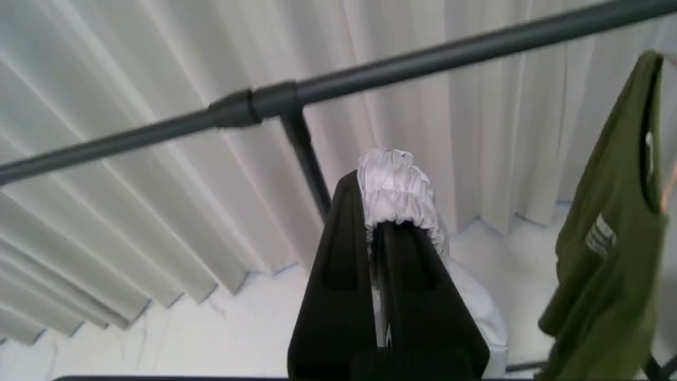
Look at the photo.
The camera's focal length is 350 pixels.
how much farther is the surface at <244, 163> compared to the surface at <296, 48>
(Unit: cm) Around 20.8 cm
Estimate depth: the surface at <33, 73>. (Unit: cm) Around 82.1 cm
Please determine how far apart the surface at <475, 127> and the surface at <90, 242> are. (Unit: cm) Around 139.6 cm
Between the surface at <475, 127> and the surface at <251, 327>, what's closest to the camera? The surface at <475, 127>
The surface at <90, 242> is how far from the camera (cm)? Around 122.2 cm
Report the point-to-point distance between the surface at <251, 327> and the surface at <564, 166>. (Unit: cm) Around 130.4 cm
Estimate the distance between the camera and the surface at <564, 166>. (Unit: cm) Around 114.5 cm
